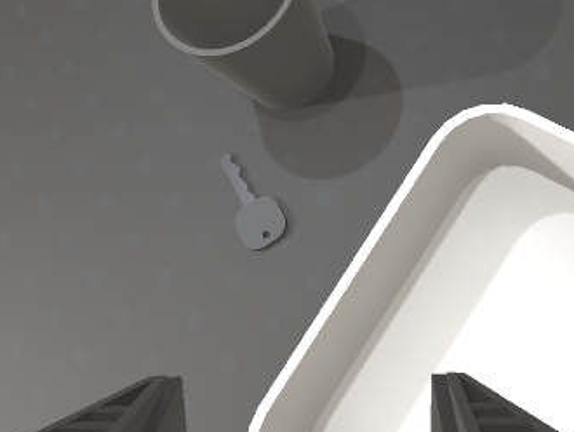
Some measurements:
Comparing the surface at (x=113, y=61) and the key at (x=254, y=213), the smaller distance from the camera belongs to the key at (x=254, y=213).
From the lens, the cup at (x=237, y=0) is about 15.7 in away.
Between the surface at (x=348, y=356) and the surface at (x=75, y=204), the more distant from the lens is the surface at (x=75, y=204).
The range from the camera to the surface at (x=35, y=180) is 18.1 in.
